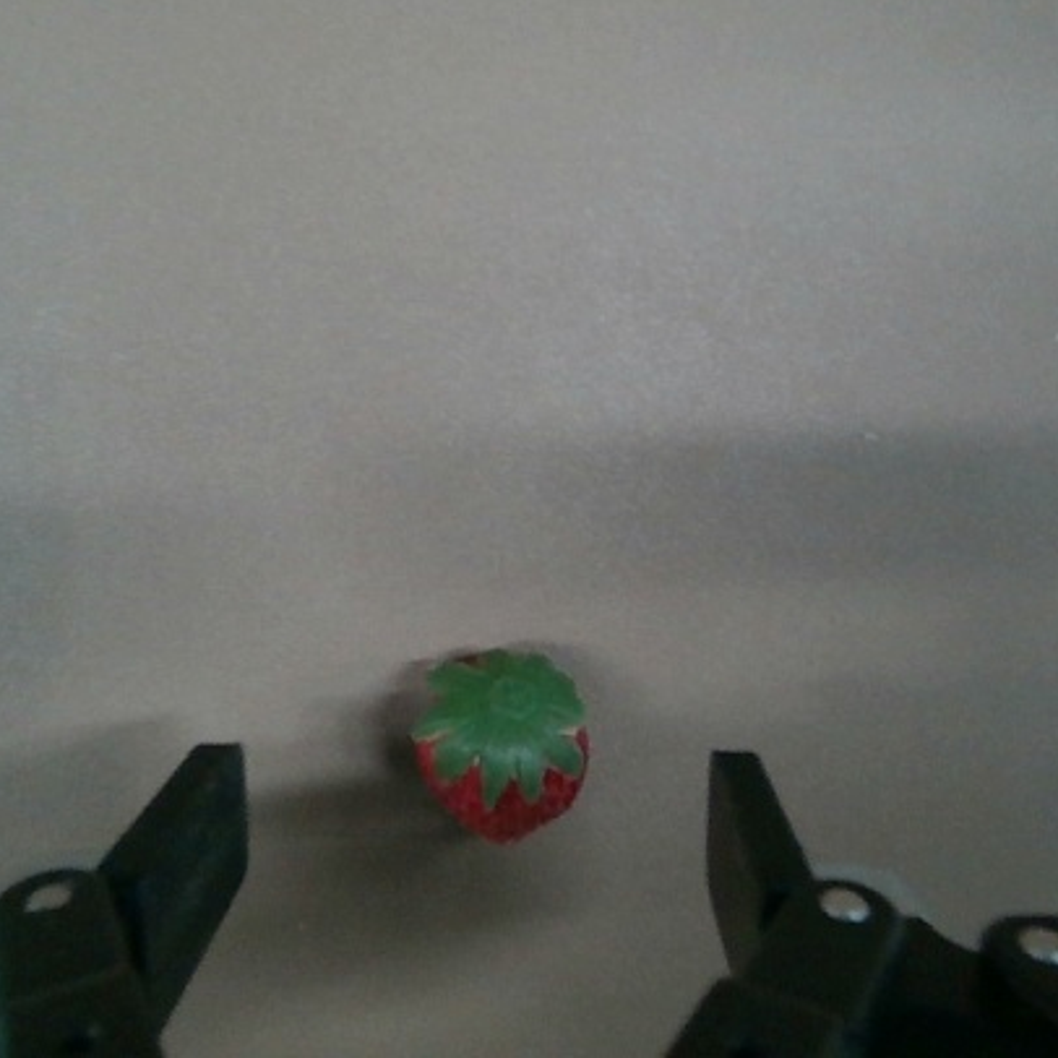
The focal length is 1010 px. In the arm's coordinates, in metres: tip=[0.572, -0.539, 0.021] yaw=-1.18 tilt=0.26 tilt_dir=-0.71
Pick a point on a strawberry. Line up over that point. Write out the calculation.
Strawberry: at (499, 738)
Where the gripper would land: (468, 809)
Offset right in the image ≈ 0.006 m
Offset up in the image ≈ 0.012 m
Image right, in the arm's axes = (cos(yaw), sin(yaw)) = (cos(-1.18), sin(-1.18)) = (0.381, -0.925)
Image up, in the arm's axes = (-sin(yaw), cos(yaw)) = (0.925, 0.381)
Move = offset right × image right + offset up × image up = 0.006 × (0.381, -0.925) + 0.012 × (0.925, 0.381) = (0.013, -0.001) m
Target = tip + move = (0.572, -0.539) + (0.013, -0.001) = (0.585, -0.540) m
Length of the move = √(0.013² + (-0.001)²) = 0.013 m
Lined up before moving (within 0.02 m)? 0.013 < 0.02, so yes
